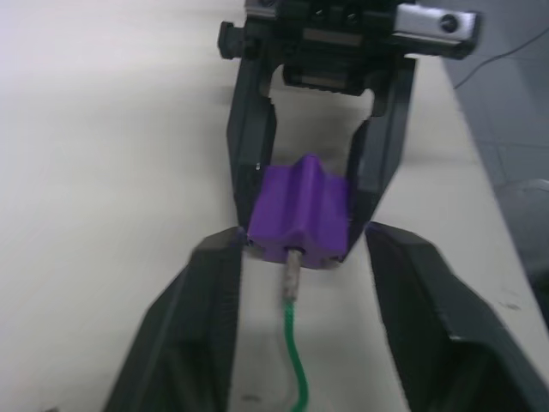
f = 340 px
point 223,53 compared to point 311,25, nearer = point 311,25
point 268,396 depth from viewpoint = 100 mm
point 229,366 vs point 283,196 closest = point 229,366
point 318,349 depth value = 106 mm
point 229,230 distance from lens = 94 mm
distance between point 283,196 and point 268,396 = 63 mm
